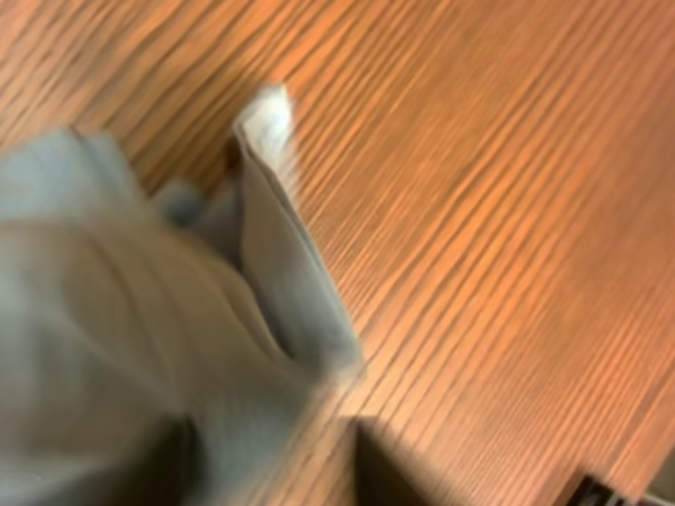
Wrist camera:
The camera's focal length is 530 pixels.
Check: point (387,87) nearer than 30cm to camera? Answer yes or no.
Yes.
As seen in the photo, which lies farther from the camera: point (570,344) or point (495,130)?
The more distant is point (570,344).
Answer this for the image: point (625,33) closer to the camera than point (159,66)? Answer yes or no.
No.
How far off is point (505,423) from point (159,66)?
My estimate is 26.5cm.
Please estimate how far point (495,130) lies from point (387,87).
The distance is about 6.7cm.
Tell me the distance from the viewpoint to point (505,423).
Roughly 31.9cm from the viewpoint.
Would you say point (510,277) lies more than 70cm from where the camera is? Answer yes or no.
No.
